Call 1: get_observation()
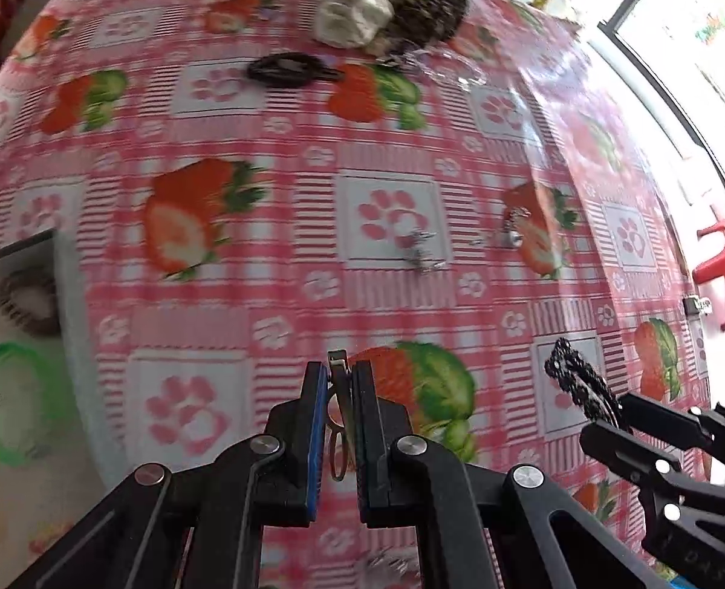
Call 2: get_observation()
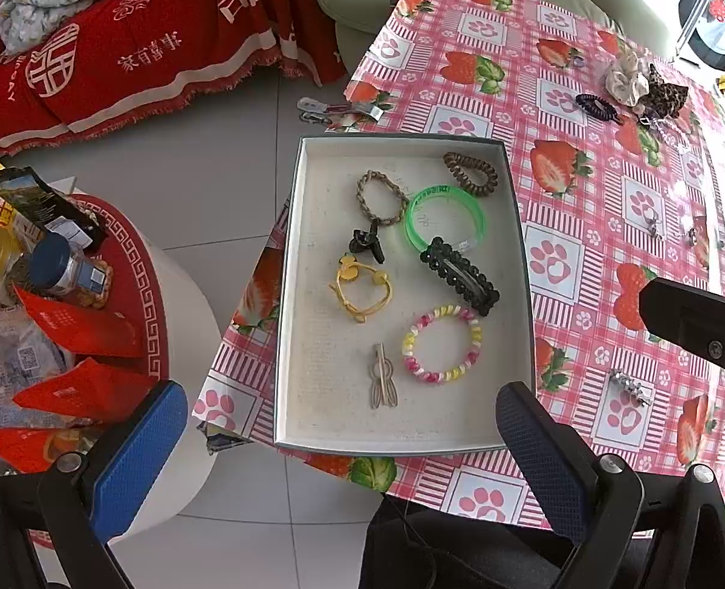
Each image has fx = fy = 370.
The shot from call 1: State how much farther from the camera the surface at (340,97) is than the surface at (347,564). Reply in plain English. Approximately 9.6 centimeters.
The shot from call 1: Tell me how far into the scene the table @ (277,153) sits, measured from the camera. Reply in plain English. Estimated at 24.3 centimeters.
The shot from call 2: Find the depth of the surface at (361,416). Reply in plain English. 30.2 centimeters from the camera.
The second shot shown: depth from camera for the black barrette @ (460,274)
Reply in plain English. Maybe 31.9 centimeters.
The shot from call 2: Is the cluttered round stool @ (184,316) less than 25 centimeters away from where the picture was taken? No.
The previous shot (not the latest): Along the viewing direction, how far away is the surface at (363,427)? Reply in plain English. Approximately 8.7 centimeters.
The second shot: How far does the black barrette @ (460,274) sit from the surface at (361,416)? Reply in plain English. My estimate is 14.8 centimeters.
